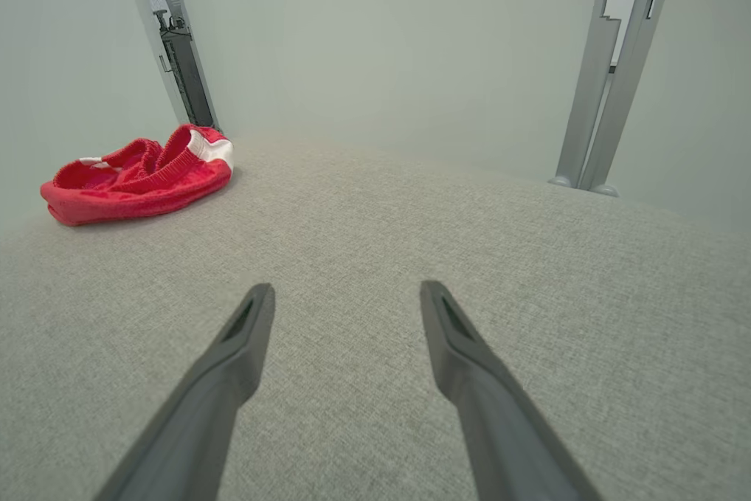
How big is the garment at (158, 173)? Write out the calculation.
Actual span ≈ 19.1 cm
Opposite edges: (48, 207), (231, 151)
Apparent span = √((231 − 48)² + (207 − 151)²) = 191 px
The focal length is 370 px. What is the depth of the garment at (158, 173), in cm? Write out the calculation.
Distance = focal length × actual span ÷ apparent span = 370 × 19.1 ÷ 191 = 37.0 cm
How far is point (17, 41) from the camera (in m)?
0.659
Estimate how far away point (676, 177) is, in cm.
50.3
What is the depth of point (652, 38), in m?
0.446
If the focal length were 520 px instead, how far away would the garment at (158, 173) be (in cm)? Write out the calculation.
Distance = focal length × actual span ÷ apparent span = 520 × 19.1 ÷ 191 = 52.0 cm
